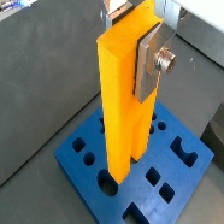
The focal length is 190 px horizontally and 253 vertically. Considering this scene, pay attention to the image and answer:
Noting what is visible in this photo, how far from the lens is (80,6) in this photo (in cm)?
46.2

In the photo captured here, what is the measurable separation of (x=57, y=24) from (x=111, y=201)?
12.33 inches

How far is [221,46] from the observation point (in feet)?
1.790

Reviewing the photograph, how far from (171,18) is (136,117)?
80 mm

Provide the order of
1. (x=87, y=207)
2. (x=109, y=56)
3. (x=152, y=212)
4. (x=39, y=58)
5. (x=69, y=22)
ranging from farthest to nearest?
(x=69, y=22)
(x=39, y=58)
(x=87, y=207)
(x=152, y=212)
(x=109, y=56)

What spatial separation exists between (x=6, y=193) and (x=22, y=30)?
25.2 centimetres

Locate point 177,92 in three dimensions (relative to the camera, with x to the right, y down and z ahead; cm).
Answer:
(18.0, -4.1, 51.0)

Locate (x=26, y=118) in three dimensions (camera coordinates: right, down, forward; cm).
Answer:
(-18.3, 1.1, 40.7)

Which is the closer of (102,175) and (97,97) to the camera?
(102,175)

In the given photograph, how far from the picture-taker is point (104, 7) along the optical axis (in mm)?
128

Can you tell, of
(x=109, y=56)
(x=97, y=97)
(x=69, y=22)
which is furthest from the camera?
(x=97, y=97)

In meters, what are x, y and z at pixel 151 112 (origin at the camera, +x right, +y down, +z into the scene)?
(0.040, 0.001, 0.193)

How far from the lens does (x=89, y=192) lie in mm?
336

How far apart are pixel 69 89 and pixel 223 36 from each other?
1.487 feet

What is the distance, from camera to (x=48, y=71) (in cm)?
42.9

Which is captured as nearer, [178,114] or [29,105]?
[29,105]

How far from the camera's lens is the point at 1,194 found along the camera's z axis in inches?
15.19

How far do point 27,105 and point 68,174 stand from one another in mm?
149

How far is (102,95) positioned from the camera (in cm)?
15.1

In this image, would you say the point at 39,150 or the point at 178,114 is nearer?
the point at 39,150

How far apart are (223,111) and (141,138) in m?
0.332

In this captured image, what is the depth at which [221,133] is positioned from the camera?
0.442 meters

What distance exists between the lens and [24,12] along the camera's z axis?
399 mm
